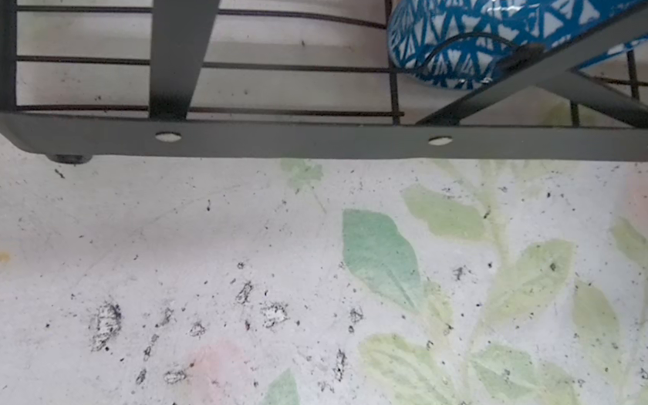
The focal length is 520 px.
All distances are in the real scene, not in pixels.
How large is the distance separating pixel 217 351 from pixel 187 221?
0.053 m

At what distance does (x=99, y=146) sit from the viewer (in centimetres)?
17.2

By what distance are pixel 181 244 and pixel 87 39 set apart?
8.9 centimetres

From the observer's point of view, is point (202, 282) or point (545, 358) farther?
point (545, 358)

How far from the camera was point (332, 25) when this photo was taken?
245mm

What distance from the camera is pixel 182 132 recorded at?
16.3cm

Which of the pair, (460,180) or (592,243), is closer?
(460,180)

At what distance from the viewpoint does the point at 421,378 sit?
0.795ft

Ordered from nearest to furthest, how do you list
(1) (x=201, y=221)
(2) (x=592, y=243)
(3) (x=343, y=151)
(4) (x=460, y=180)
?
(3) (x=343, y=151), (1) (x=201, y=221), (4) (x=460, y=180), (2) (x=592, y=243)

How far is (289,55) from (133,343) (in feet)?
0.444

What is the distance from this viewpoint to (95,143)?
17.0 centimetres

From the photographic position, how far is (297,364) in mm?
225

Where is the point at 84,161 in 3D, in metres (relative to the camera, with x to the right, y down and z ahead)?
(-0.097, -0.015, 0.203)

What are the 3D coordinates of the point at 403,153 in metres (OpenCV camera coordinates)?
(0.030, -0.018, 0.207)

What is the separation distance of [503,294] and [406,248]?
54mm

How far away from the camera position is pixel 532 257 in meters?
0.267

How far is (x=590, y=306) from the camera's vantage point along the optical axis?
0.275 metres

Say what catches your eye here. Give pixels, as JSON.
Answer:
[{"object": "dish rack", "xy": [275, 139]}]
